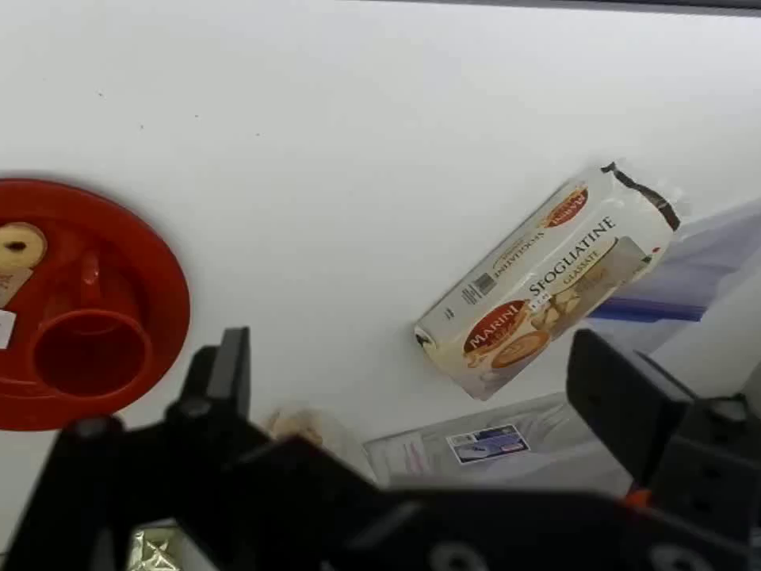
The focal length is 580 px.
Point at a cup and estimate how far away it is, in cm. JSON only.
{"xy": [88, 357], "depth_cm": 50.7}
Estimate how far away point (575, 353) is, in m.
0.16
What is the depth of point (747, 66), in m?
0.54
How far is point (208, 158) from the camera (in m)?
0.47
